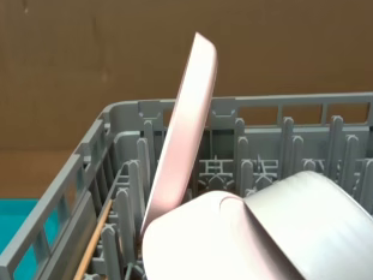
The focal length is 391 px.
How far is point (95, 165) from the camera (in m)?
0.422
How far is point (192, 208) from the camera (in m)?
0.253
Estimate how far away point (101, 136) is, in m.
0.457
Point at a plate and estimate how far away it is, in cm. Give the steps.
Position in the image: (185, 129)
Edges: (167, 132), (200, 141)
Size in pixels = sqrt((200 - 167)**2 + (141 - 132)**2) = 34 px
Physical size ~ 2.3 cm
Depth = focal length * physical size / size in pixels = 391 * 2.3 / 34 = 26.4 cm
